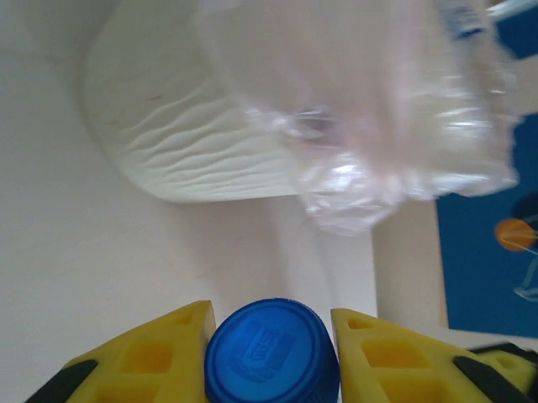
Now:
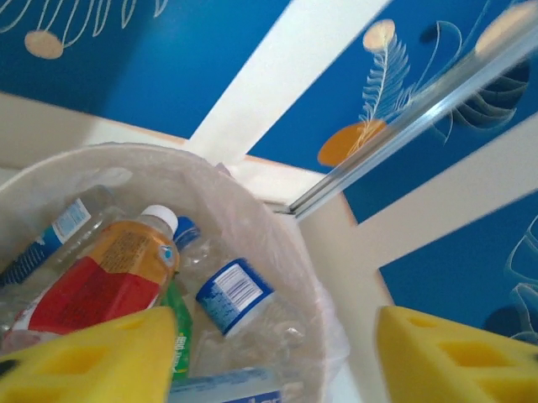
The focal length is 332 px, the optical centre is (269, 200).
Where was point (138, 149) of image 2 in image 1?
out of view
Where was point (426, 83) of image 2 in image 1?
out of view
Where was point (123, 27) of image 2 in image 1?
out of view
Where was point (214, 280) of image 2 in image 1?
out of view
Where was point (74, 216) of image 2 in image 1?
out of view
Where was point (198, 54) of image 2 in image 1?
out of view
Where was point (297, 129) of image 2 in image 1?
out of view
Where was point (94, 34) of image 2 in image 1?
out of view
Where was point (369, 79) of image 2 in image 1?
out of view
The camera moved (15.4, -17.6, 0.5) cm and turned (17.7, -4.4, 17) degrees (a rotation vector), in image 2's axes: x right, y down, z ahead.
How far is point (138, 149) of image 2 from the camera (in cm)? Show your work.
Match in image 1: out of view, so can't triangulate
Depth ≈ 26.4 cm
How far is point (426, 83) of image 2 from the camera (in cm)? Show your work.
Match in image 1: out of view, so can't triangulate
Depth ≈ 62.0 cm
